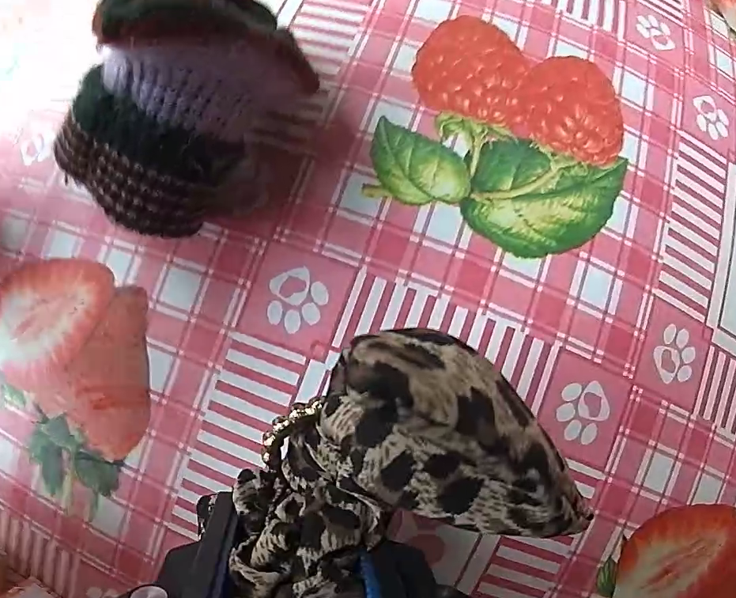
How far away does the spot at pixel (634, 119) sit from the point where this was shot? Report lengths in centimetres. Digits only.
Answer:
15
Report the depth value at the spot at pixel (122, 292). Report lengths in centimetres. Digits only.
Answer:
14
The spot at pixel (209, 281) — depth? Report lengths in centimetres. Digits only.
Answer:
14
Please tell me the depth of the spot at pixel (485, 314) as seen from the camera. Report lengths in centimetres. Digits only.
Answer:
14
What's the camera's distance to the spot at pixel (509, 95)? Report lengths in centimetres. Digits only.
Answer:
15
What depth would a depth sensor at the camera report for the spot at pixel (101, 350)? Report lengths in centimetres. Digits only.
Answer:
13
